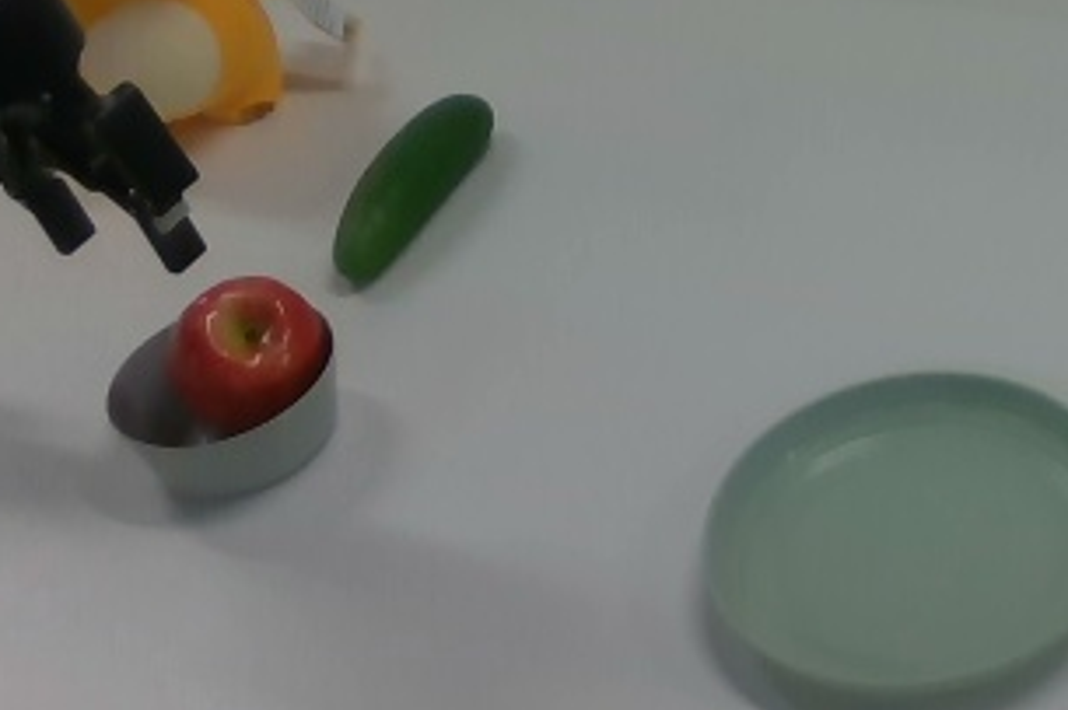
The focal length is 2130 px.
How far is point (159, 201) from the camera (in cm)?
101.1
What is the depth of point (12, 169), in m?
1.060
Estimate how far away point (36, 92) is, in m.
0.999
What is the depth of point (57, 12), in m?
1.008
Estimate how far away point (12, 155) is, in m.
1.046
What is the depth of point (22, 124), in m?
1.034
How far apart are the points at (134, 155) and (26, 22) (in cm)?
7.9
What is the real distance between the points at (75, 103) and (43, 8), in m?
0.048
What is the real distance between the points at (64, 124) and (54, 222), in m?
0.110
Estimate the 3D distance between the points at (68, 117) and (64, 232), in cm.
12.0
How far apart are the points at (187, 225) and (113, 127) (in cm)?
7.4
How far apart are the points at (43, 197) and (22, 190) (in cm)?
1.5
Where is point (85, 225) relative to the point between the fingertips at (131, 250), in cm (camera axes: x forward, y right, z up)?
2.7, -3.3, 1.1
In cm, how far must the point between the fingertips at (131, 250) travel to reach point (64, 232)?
4.5
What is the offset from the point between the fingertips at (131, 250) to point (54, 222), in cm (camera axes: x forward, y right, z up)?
1.2, -4.4, 1.4
